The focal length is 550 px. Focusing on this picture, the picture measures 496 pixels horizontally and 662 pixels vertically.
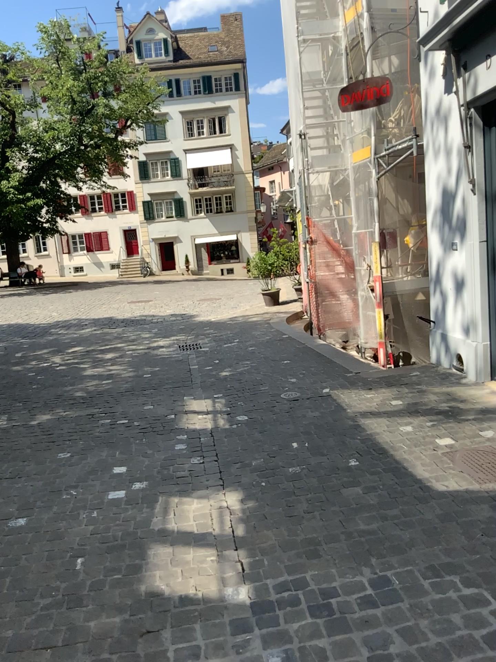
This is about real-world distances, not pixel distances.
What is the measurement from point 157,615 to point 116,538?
73cm

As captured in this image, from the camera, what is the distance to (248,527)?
2914mm

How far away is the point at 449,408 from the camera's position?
14.6 ft

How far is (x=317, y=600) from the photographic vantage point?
2.26 metres

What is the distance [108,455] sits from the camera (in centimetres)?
409

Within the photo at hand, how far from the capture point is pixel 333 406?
15.8 feet

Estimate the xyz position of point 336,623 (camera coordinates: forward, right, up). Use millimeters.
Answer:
(2109, 332, -1124)

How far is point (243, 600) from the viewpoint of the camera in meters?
2.32

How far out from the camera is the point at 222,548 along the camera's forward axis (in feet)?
8.97

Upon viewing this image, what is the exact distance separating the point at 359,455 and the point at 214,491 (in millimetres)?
1013

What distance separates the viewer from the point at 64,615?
229 centimetres

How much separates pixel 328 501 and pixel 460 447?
3.62 feet

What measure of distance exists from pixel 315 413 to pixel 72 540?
233 cm

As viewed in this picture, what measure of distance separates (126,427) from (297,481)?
73.9 inches

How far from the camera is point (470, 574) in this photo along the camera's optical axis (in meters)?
2.30

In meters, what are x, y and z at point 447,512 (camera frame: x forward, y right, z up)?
(2.82, 1.01, -0.93)

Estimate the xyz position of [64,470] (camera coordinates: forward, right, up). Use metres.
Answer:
(3.86, -1.29, -0.99)
